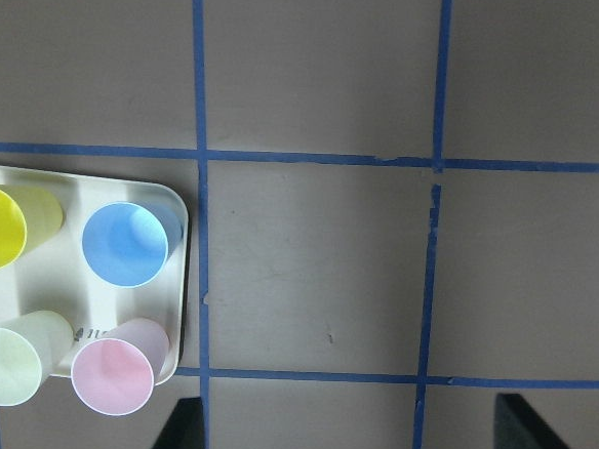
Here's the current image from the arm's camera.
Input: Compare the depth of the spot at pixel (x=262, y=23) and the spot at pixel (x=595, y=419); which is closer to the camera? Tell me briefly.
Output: It looks like the spot at pixel (x=262, y=23) is nearer.
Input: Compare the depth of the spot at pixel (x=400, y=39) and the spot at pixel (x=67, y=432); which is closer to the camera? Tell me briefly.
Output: It looks like the spot at pixel (x=400, y=39) is nearer.
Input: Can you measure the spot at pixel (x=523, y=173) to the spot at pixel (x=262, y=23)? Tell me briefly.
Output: I'd say 29.5 centimeters.
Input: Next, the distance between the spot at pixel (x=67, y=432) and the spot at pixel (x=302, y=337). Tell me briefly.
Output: My estimate is 28.4 centimeters.
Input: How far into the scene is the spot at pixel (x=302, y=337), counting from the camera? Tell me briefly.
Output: It's about 50.5 centimeters away.
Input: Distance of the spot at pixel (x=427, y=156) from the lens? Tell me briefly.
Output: About 46.9 centimeters.
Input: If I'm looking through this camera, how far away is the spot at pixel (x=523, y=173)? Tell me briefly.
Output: About 47.0 centimeters from the camera.
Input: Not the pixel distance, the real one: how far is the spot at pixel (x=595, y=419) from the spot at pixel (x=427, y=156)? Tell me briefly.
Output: I'd say 35.6 centimeters.
